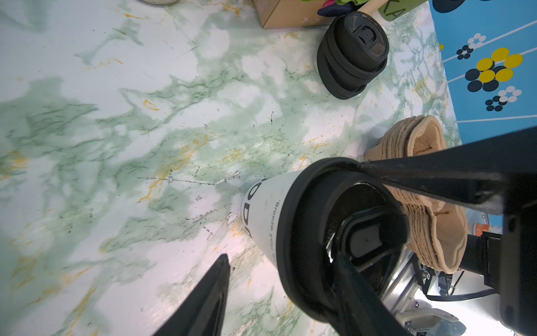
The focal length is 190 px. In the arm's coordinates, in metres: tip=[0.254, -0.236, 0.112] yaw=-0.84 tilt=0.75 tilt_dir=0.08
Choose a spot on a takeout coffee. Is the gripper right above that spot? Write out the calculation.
Takeout coffee: pixel (270, 221)
Going straight down, the gripper lands at: (278, 264)
Error right in the picture ≈ 0.004 m
Error up in the picture ≈ 0.017 m
Picture right, in the arm's axes = (cos(yaw), sin(yaw)) = (cos(-0.84), sin(-0.84)) = (0.667, -0.745)
Picture up, in the arm's axes = (-sin(yaw), cos(yaw)) = (0.745, 0.667)
Move = error right × picture right + error up × picture up = 0.004 × (0.667, -0.745) + 0.017 × (0.745, 0.667) = (0.015, 0.008) m
Goal = tip + move = (0.254, -0.236) + (0.015, 0.008) = (0.269, -0.228) m
Distance to move = √(0.015² + 0.008²) = 0.017 m
Lined up (within 0.02 m)? 0.017 < 0.02, so yes
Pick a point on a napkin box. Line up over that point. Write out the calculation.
Napkin box: pixel (287, 14)
Going straight down, the gripper lands at: (278, 264)
Error right in the picture ≈ 0.057 m
Error up in the picture ≈ 0.212 m
Picture right, in the arm's axes = (cos(yaw), sin(yaw)) = (cos(-0.84), sin(-0.84)) = (0.667, -0.745)
Picture up, in the arm's axes = (-sin(yaw), cos(yaw)) = (0.745, 0.667)
Move = error right × picture right + error up × picture up = 0.057 × (0.667, -0.745) + 0.212 × (0.745, 0.667) = (0.196, 0.099) m
Goal = tip + move = (0.254, -0.236) + (0.196, 0.099) = (0.450, -0.137) m
Distance to move = √(0.196² + 0.099²) = 0.220 m
Already lined up (within 0.02 m)? 0.220 ≥ 0.02, so no
